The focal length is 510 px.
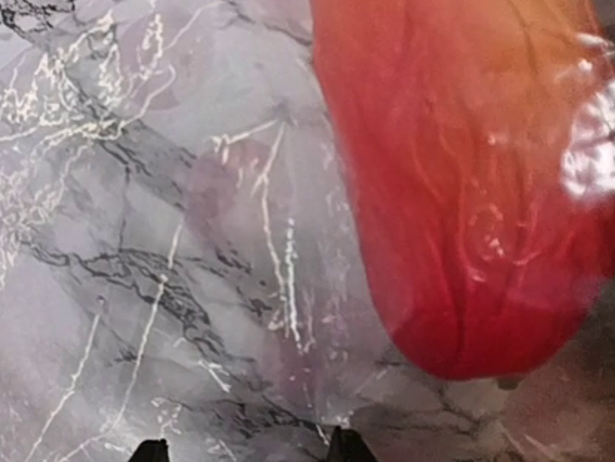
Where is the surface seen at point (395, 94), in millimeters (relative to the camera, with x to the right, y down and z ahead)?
(13, -19, 72)

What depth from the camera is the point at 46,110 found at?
5.00 inches

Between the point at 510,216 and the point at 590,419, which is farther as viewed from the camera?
the point at 590,419

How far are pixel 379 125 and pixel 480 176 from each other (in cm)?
1.7

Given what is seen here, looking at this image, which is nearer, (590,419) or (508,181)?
(508,181)

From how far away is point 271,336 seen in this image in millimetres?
114

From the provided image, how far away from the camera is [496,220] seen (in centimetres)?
6.6

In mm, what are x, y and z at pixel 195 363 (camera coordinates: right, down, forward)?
(-26, 31, 116)

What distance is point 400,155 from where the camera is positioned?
0.235 ft

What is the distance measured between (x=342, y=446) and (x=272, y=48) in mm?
90

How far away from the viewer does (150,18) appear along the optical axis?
0.407 feet

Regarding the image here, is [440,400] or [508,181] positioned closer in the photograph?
[508,181]

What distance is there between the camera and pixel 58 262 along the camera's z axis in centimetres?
12.3

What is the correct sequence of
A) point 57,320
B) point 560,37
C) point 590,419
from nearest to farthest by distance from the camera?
point 560,37 → point 590,419 → point 57,320

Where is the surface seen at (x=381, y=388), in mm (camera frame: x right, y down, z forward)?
(17, 35, 110)

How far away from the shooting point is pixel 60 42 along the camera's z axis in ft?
0.420

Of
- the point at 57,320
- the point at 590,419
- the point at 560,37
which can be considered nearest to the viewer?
the point at 560,37

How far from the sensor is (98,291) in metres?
0.121

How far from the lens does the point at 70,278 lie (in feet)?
0.402

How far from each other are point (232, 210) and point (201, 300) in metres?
0.022

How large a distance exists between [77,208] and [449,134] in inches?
3.82

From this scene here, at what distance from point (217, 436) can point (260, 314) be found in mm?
32

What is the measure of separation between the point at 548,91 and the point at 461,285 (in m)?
0.029
